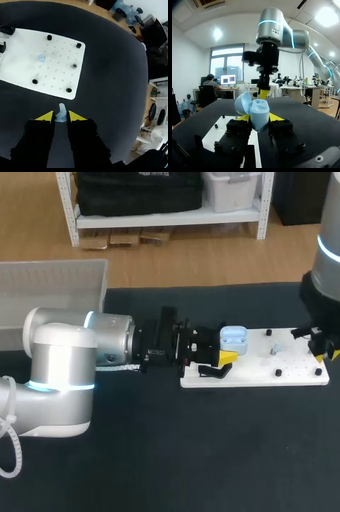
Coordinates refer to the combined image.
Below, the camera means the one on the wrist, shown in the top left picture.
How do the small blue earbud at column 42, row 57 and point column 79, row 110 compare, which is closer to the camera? Closer: the small blue earbud at column 42, row 57
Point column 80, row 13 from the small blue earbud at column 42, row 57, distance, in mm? Estimated: 242 mm.
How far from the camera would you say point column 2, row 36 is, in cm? Estimated at 14.3 cm.
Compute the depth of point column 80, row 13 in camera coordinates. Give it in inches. That's 9.9 in.
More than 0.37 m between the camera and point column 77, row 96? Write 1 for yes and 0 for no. 0
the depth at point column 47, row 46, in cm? Close to 19.7 cm.
